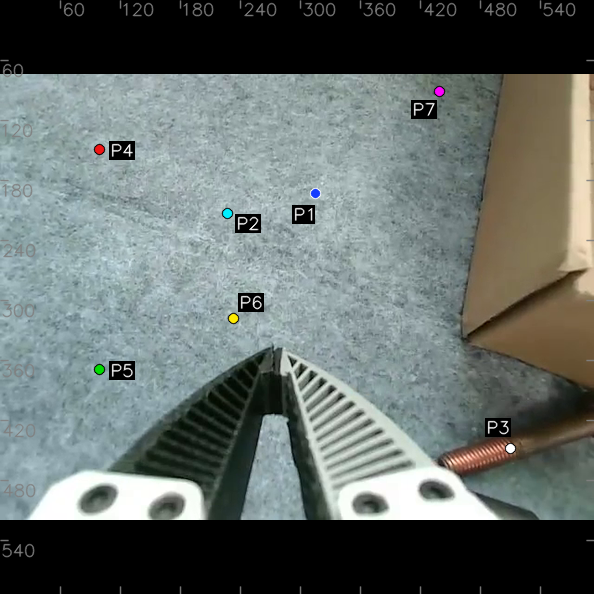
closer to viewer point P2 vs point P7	point P2
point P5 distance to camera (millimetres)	150
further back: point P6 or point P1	point P1
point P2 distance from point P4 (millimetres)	65
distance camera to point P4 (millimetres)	186
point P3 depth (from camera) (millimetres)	147
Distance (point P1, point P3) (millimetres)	127
